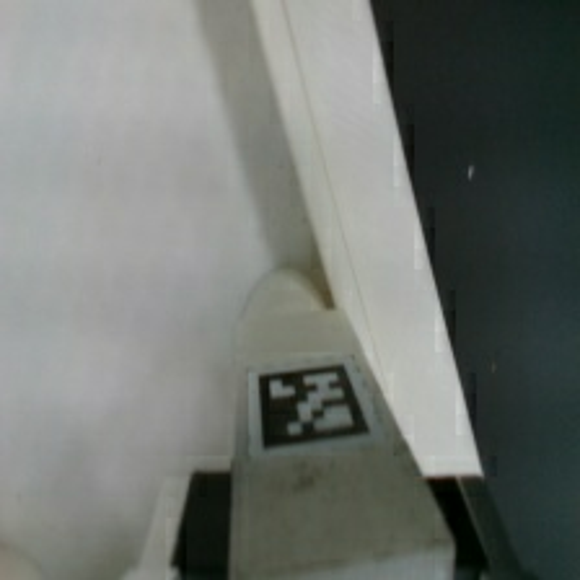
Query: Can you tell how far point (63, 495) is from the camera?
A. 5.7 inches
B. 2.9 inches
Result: A. 5.7 inches
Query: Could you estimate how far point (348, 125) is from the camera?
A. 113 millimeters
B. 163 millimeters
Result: A. 113 millimeters
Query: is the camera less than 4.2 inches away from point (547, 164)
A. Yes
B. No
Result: B. No
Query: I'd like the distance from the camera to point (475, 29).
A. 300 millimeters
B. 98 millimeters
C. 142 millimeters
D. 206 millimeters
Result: C. 142 millimeters
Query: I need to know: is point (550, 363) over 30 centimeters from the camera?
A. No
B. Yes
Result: A. No
